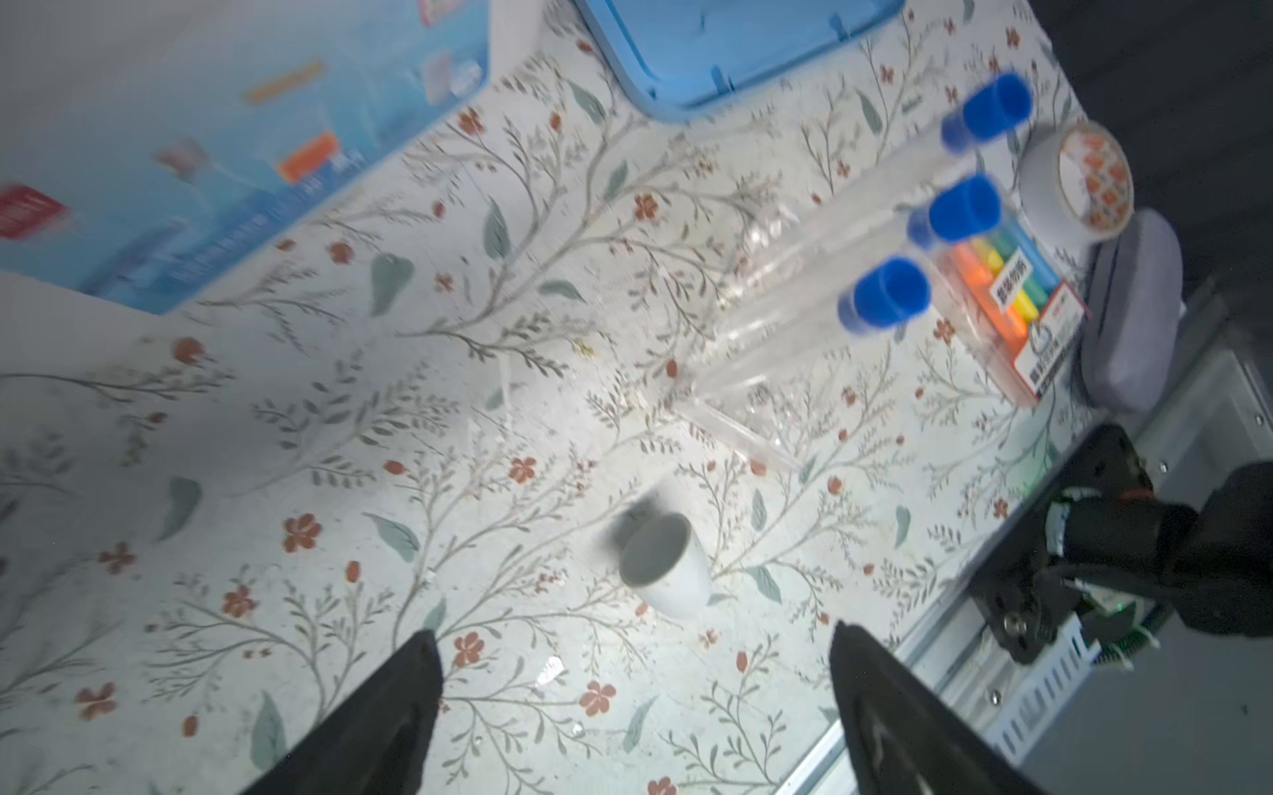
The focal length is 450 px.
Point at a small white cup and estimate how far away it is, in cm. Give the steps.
Position in the image: (665, 570)
Edge pixels: (632, 588), (703, 551)
Size in pixels = sqrt((703 - 632)^2 + (588 - 551)^2) = 80 px
Actual size ≈ 4.0 cm
Depth = focal length * actual size / size in pixels = 450 * 4.0 / 80 = 22.5 cm
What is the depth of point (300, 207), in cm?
20.2
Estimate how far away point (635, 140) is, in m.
0.275
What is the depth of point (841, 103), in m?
0.321
